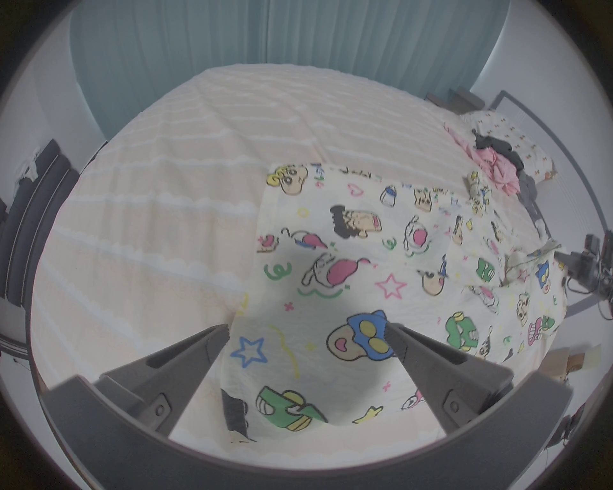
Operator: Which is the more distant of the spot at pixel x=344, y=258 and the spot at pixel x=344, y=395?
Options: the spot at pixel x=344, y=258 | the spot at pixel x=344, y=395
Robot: the spot at pixel x=344, y=258
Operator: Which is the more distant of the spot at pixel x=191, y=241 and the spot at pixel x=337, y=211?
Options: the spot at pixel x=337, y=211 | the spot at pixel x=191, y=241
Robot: the spot at pixel x=337, y=211
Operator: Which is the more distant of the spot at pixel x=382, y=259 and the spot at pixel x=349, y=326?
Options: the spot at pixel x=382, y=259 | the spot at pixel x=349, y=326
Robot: the spot at pixel x=382, y=259
